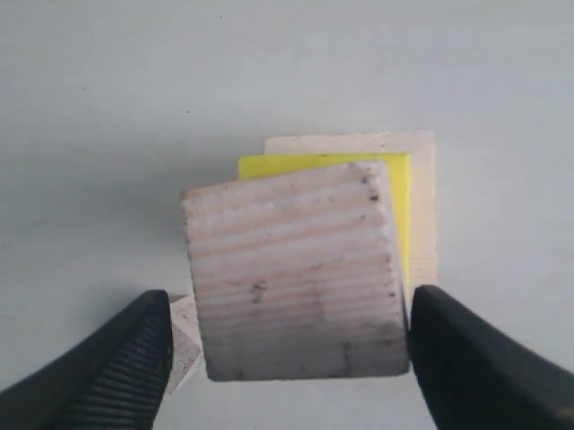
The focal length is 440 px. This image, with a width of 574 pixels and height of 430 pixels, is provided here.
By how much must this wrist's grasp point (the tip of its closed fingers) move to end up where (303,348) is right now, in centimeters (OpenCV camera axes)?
(0.2, 0.0, -2.1)

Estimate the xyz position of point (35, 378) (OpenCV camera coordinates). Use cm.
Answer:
(-4.3, 3.1, 7.6)

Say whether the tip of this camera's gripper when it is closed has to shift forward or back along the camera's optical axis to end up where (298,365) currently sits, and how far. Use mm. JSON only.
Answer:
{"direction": "back", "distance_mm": 21}

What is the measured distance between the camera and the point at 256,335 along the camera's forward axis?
101 mm

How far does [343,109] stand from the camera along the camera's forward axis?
0.295 metres

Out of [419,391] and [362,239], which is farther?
[419,391]

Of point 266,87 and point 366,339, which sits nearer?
point 366,339

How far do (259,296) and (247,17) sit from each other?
0.854 feet

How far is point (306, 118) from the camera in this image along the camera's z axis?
30.2cm

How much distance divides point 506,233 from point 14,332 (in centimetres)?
39.4

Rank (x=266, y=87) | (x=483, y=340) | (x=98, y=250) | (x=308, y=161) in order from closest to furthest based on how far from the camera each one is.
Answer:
1. (x=483, y=340)
2. (x=308, y=161)
3. (x=266, y=87)
4. (x=98, y=250)

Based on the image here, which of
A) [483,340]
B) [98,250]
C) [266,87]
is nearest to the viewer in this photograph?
[483,340]

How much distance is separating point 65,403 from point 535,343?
0.274m

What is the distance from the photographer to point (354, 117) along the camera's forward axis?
29.3 cm

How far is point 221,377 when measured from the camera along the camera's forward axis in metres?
0.103

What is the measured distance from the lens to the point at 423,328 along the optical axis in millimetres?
108

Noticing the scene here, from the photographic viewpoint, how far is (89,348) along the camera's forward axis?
0.086 meters

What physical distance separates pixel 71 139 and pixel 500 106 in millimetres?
315

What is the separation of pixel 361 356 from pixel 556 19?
25.5cm

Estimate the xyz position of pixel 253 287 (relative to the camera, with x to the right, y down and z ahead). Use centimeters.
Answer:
(-0.7, 2.0, 10.1)

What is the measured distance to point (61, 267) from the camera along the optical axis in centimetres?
36.6

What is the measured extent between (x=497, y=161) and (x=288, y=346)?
21.9cm

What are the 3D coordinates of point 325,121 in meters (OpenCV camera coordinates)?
(0.026, -0.052, 0.298)

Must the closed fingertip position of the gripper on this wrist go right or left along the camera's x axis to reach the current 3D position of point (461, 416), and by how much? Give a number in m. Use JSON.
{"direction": "right", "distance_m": 0.034}

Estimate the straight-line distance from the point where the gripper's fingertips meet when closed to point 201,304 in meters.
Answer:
0.028

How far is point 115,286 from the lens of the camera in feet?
1.153

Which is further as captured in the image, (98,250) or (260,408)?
(98,250)
